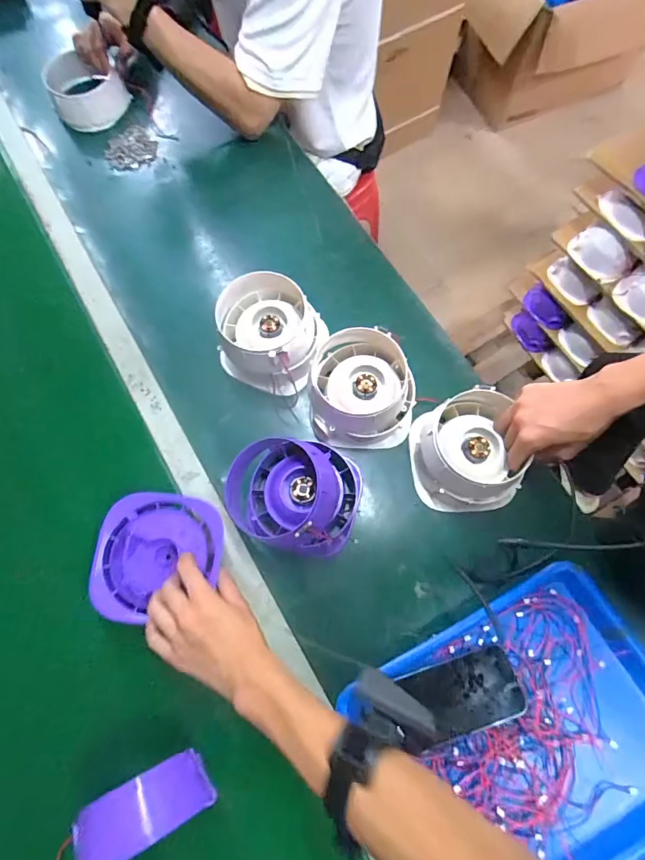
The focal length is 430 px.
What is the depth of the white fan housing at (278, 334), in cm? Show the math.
Endpoints: (271, 271), (271, 394)
Real size ≈ 17.0 cm
Size in the image = 394 − 271 = 123 px
Depth = focal length × real size ÷ size in the image = 430 × 17.0 ÷ 123 = 59.4 cm
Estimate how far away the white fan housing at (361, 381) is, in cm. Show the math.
Endpoints: (361, 327), (361, 449)
Real size ≈ 16.4 cm
Size in the image = 449 − 327 = 122 px
Depth = focal length × real size ÷ size in the image = 430 × 16.4 ÷ 122 = 57.8 cm
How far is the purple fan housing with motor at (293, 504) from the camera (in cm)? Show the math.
Endpoints: (224, 495), (362, 495)
Real size ≈ 17.2 cm
Size in the image = 362 − 224 = 138 px
Depth = focal length × real size ÷ size in the image = 430 × 17.2 ÷ 138 = 53.6 cm
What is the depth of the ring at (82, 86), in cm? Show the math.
Endpoints: (65, 51), (108, 129)
Real size ≈ 15.3 cm
Size in the image = √((108 − 65)² + (129 − 51)²) = 89 px
Depth = focal length × real size ÷ size in the image = 430 × 15.3 ÷ 89 = 73.9 cm
